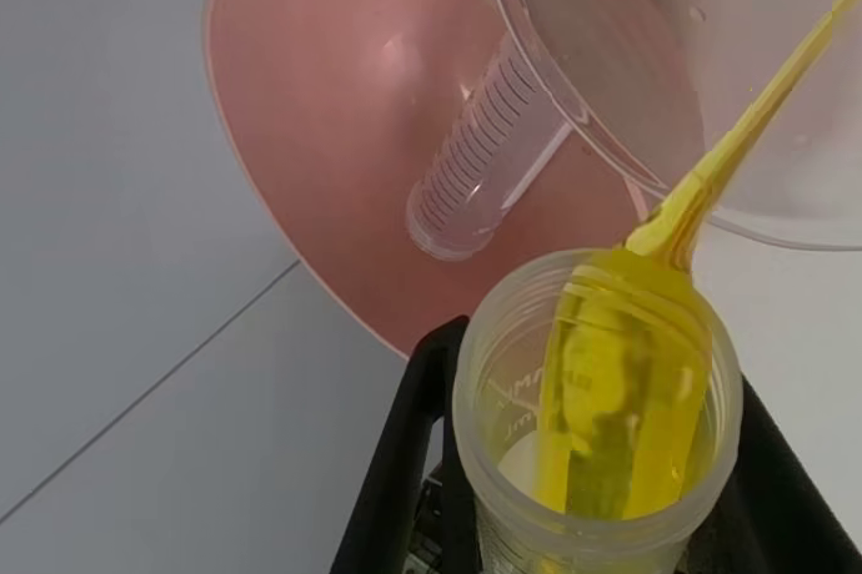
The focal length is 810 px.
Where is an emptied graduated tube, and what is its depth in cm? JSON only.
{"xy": [509, 132], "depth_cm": 21.4}
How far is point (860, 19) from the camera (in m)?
0.193
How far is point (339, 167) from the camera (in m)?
0.272
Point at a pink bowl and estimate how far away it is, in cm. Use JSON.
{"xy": [354, 29], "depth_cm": 23.8}
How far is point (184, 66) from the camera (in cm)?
30.2
